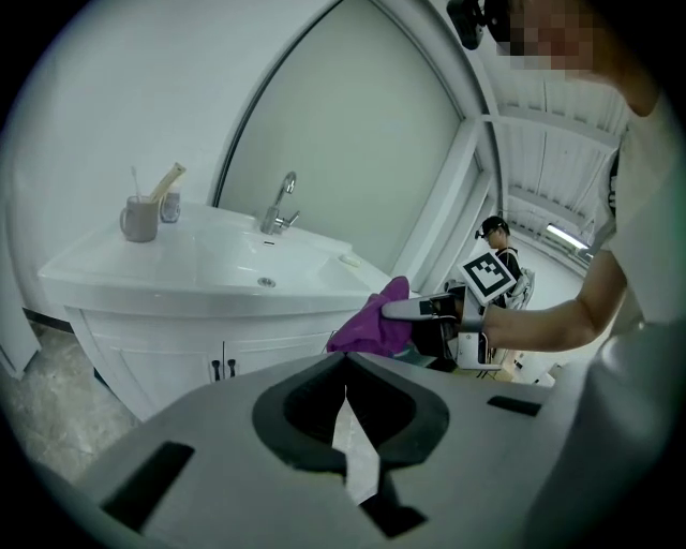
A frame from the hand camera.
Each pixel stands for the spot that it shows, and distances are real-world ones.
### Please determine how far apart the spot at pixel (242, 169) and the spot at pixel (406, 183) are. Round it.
Approx. 1.20 m.

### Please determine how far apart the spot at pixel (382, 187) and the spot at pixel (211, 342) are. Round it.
Approx. 1.28 m.

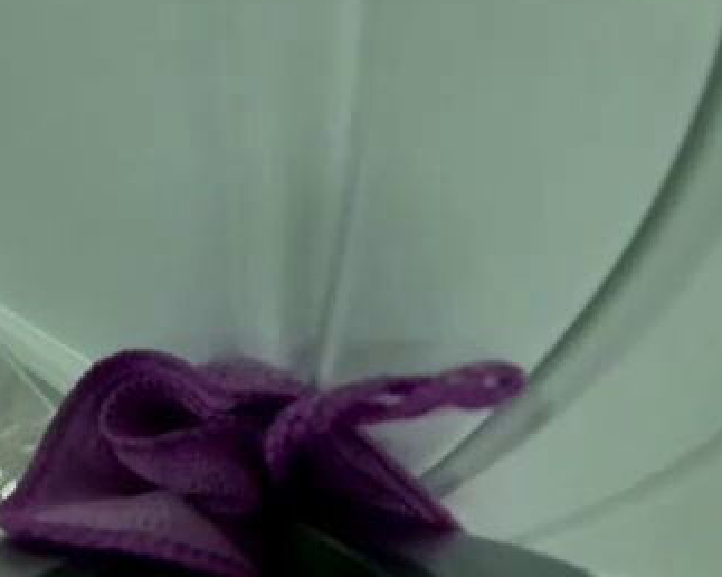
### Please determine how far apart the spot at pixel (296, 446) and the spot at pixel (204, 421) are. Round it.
Approx. 0.03 m.

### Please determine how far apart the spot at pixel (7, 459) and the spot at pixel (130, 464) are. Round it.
Approx. 0.45 m.

